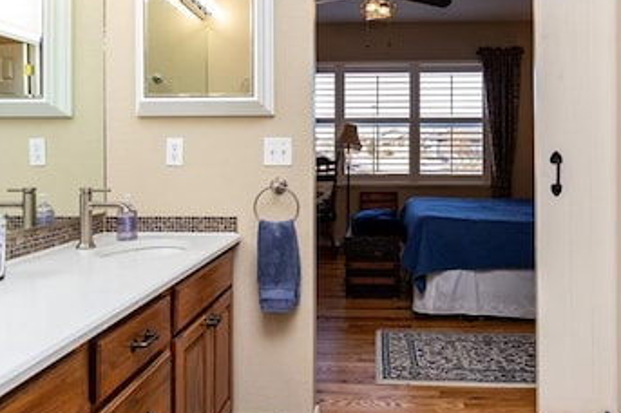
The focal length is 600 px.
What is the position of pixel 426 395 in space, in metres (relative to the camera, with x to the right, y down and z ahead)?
(0.54, 0.88, 2.86)

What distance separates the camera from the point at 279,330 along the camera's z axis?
247 cm

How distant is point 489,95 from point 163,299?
551 centimetres

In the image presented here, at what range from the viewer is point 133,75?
2.43 metres

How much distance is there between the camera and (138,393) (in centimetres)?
144

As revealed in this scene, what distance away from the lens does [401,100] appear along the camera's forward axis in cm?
670

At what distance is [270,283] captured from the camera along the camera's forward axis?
2357 millimetres

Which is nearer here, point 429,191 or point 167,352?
point 167,352

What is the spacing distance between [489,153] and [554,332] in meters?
4.23

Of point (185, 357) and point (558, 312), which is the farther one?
point (558, 312)

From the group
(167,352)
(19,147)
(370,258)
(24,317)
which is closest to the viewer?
(24,317)

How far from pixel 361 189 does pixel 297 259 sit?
442 cm

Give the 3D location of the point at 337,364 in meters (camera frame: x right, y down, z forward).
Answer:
(0.15, 0.84, 3.27)

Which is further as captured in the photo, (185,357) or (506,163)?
(506,163)

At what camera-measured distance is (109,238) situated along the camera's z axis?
2.39 metres

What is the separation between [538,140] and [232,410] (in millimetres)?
1674

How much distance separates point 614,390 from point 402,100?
15.1 ft

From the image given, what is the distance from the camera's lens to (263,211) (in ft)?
8.01

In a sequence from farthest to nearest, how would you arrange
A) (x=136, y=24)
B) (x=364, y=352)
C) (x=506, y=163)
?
1. (x=506, y=163)
2. (x=364, y=352)
3. (x=136, y=24)

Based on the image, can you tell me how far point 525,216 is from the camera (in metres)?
4.17

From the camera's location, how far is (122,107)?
2448mm

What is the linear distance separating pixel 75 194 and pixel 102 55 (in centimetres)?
60

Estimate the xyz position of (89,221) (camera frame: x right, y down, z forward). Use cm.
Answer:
(-80, 5, 220)
